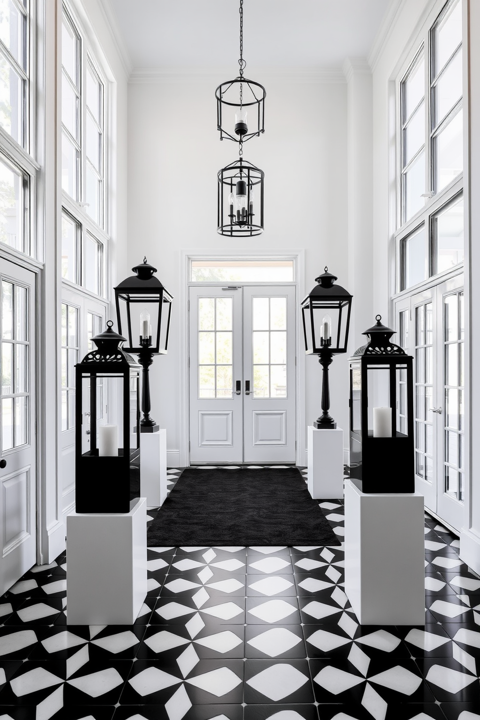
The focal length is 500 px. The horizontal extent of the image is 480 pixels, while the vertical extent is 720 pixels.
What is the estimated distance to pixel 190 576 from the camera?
10.2 feet

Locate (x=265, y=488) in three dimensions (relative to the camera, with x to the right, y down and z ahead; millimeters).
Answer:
(269, 1335, 5199)

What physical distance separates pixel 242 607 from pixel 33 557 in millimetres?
1460

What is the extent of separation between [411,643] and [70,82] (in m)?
4.94

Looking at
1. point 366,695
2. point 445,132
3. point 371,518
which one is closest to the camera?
point 366,695

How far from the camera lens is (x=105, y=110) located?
223 inches

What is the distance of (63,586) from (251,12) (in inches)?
217

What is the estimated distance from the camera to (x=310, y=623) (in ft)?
8.23

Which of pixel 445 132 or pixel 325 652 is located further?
pixel 445 132

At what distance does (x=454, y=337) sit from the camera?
3883 millimetres

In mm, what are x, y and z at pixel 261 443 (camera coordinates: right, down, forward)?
(270, 1070, 6414)

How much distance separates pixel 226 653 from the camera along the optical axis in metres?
2.25

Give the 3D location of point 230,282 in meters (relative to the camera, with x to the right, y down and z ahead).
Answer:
(-0.12, -1.00, 6.42)

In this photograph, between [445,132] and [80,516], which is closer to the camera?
[80,516]

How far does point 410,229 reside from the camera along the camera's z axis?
198 inches

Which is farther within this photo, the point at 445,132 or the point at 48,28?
the point at 445,132

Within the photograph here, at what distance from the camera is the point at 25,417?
3209 millimetres

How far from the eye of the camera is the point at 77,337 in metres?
4.56

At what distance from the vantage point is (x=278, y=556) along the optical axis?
343cm

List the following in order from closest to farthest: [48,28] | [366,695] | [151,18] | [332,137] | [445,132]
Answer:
1. [366,695]
2. [48,28]
3. [445,132]
4. [151,18]
5. [332,137]

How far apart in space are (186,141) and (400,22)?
2.70 meters

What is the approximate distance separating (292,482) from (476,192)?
135 inches

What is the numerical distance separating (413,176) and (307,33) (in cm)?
210
